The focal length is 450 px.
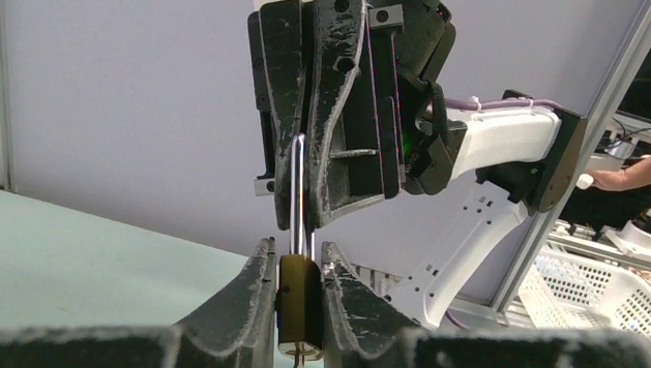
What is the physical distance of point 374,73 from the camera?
0.734 feet

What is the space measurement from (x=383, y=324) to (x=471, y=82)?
723mm

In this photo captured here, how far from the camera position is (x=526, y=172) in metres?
0.498

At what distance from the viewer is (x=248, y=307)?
0.088 metres

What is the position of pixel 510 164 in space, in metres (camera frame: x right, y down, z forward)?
(0.207, -0.021, 0.507)

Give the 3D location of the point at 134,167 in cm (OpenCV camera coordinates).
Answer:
(-36.9, -3.1, 84.2)

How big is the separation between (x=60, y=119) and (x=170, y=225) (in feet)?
0.938

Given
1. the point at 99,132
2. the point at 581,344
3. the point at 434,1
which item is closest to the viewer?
the point at 581,344

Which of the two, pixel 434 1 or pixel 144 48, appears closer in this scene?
pixel 434 1

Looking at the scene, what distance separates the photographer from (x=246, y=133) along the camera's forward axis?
2.615ft

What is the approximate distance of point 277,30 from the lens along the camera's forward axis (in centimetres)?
21.0

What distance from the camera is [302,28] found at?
21.0cm

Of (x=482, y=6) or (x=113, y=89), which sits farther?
(x=113, y=89)

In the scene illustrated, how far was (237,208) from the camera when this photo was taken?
0.853 meters

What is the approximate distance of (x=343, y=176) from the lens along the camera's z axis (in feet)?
0.675

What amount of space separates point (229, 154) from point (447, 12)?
58.1 cm

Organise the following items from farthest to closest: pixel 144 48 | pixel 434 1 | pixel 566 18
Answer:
1. pixel 144 48
2. pixel 566 18
3. pixel 434 1

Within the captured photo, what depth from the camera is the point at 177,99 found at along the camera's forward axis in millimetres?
786

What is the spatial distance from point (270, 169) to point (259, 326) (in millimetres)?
171

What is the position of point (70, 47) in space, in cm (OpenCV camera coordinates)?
(-44.9, -24.1, 76.7)

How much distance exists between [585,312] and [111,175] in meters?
1.009

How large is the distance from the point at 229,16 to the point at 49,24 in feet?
1.063

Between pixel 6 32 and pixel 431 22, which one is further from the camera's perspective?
pixel 6 32
